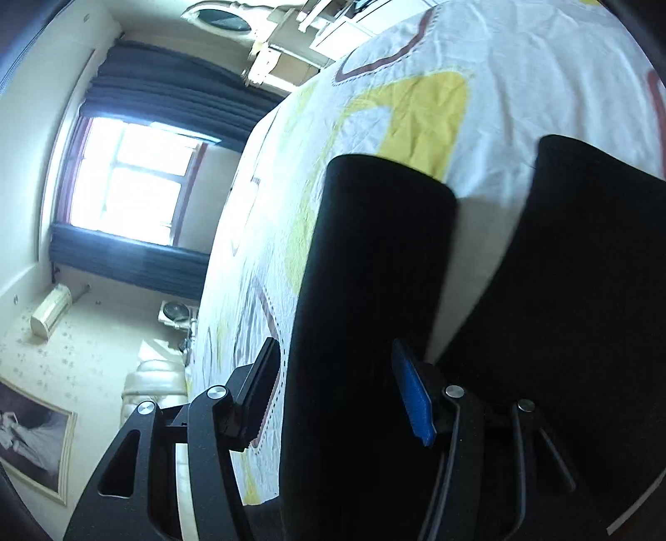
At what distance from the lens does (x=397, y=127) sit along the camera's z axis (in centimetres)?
17.6

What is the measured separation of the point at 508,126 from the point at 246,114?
117.19 inches

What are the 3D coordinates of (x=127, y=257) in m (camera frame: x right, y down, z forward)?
(-2.427, -0.246, 2.251)

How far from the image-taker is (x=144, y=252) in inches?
92.36

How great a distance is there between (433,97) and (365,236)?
136 millimetres

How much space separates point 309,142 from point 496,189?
1.047 ft

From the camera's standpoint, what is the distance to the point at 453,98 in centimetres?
12.9

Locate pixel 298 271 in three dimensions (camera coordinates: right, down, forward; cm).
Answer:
(-4.0, -0.7, 27.4)

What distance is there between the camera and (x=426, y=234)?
0.118 meters

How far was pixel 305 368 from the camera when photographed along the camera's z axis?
108 millimetres

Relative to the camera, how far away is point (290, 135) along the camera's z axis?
0.456 m

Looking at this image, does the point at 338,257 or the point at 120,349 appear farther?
the point at 120,349

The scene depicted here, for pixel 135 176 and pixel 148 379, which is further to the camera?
pixel 135 176

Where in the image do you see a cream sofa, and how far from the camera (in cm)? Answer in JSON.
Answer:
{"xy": [153, 387], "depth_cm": 140.6}

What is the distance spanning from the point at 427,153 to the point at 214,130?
9.532 ft

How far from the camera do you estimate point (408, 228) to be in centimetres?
11.6

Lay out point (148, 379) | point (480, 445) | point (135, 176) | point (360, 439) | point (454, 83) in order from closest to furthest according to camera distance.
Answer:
1. point (480, 445)
2. point (360, 439)
3. point (454, 83)
4. point (148, 379)
5. point (135, 176)

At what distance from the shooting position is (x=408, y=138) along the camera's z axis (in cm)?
16.4
